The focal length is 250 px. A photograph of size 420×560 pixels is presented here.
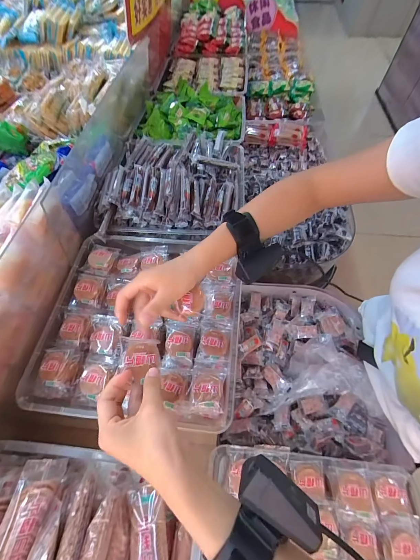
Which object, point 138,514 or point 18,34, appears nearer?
point 138,514

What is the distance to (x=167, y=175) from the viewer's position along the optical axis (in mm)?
517

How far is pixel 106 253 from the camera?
0.47 m

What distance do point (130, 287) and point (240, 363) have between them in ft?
0.87

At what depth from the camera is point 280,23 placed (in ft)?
4.23

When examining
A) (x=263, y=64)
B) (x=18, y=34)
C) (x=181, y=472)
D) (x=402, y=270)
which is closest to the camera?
(x=181, y=472)

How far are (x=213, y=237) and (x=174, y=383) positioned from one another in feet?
0.72

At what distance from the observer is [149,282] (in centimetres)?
31.0

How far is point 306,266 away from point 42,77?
3.036ft

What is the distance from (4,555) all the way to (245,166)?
84.8 cm

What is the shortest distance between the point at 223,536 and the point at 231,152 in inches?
26.37

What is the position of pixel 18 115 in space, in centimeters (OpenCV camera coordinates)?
(-47.2, -40.4, 61.6)

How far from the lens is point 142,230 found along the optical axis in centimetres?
49.6

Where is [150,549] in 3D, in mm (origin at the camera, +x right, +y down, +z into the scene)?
(-64, 289, 268)

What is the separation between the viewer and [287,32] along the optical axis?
1.31 meters

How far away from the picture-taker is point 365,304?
0.49 m

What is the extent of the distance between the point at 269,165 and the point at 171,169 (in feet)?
1.35

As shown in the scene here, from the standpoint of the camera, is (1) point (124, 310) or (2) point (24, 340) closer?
(1) point (124, 310)

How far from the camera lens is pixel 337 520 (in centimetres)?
33.5

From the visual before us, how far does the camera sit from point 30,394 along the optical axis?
355 mm

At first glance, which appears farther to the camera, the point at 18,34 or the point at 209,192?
the point at 18,34

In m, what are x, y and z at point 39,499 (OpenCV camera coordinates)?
(-0.180, 0.231, 0.264)

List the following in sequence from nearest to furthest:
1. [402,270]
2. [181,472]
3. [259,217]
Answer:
[181,472]
[402,270]
[259,217]
